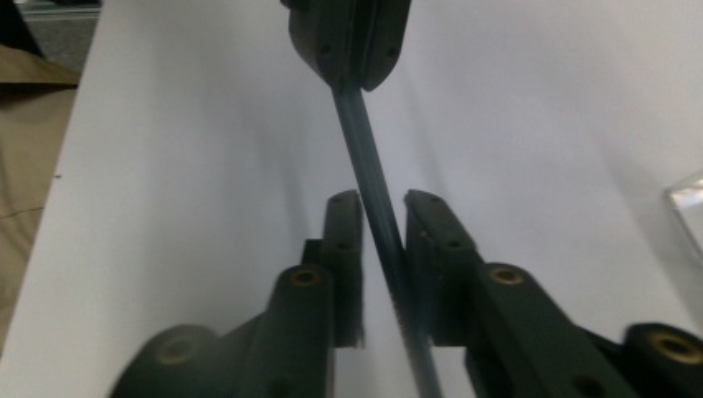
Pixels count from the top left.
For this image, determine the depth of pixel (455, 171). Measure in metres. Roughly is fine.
0.19 m
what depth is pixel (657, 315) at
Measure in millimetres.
160 mm
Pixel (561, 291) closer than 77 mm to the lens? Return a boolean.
false
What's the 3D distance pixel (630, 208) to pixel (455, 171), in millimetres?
92 mm
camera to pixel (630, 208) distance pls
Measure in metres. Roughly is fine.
0.18 m
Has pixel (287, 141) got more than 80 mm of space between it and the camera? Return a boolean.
true
